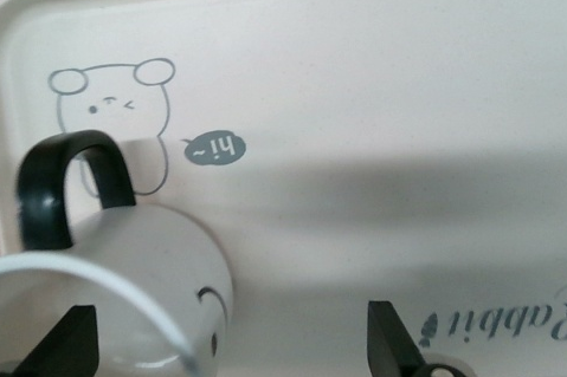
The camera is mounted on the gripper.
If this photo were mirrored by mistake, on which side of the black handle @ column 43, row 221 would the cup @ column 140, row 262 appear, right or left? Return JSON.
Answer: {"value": "left"}
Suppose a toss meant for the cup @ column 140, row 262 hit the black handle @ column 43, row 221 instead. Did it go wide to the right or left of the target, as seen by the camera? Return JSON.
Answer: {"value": "left"}
